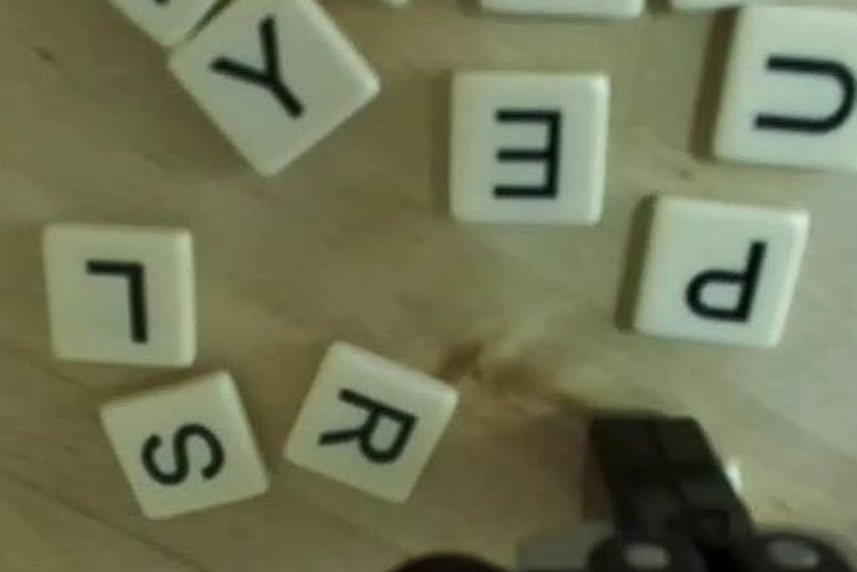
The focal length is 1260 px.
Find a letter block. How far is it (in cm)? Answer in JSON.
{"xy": [374, 417], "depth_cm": 16.9}
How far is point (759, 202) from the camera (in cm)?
15.8
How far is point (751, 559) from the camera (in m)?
0.127
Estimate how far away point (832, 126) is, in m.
0.149
